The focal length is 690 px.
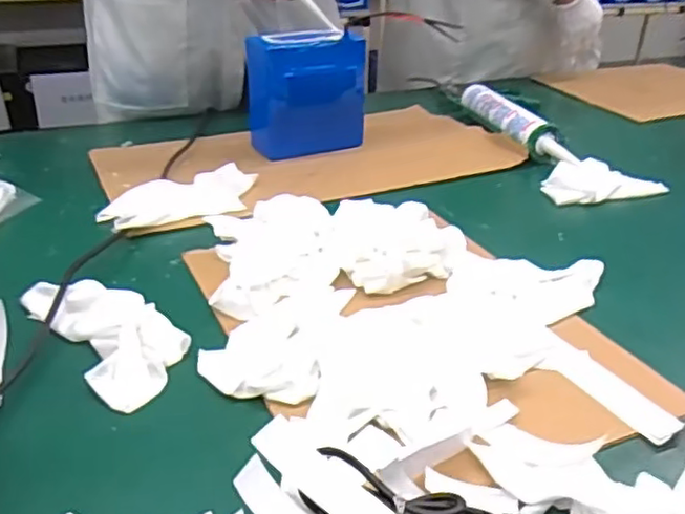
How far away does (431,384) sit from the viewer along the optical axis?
0.465 meters

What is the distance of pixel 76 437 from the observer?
0.438 metres

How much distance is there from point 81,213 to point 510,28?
0.778 metres

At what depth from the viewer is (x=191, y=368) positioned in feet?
1.635

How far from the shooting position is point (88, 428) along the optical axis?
1.467 ft

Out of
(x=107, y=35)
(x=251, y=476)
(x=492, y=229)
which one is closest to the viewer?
(x=251, y=476)

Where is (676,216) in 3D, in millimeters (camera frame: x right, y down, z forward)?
(370, -45, 764)

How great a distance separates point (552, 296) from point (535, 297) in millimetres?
15

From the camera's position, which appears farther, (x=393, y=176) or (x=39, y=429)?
(x=393, y=176)

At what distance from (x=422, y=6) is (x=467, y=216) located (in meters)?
0.568

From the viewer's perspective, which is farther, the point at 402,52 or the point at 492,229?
the point at 402,52

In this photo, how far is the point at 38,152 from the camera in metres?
0.885

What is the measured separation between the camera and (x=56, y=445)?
0.431 m

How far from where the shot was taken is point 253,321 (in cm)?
54.0

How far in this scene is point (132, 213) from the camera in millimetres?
707

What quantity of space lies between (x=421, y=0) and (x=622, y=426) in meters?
0.892

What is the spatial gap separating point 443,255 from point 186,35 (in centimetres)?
54.5

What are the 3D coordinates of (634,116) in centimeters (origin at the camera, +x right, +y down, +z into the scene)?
(44.0, -21.1, 103.8)

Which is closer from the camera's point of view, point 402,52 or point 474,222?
point 474,222

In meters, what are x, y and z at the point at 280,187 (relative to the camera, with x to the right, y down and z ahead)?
(-0.071, -0.080, 0.789)

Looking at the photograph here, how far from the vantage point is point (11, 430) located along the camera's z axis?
17.32 inches

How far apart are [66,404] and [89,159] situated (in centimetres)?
47.1

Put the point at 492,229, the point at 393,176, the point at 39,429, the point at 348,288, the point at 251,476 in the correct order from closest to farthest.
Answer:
the point at 251,476, the point at 39,429, the point at 348,288, the point at 492,229, the point at 393,176
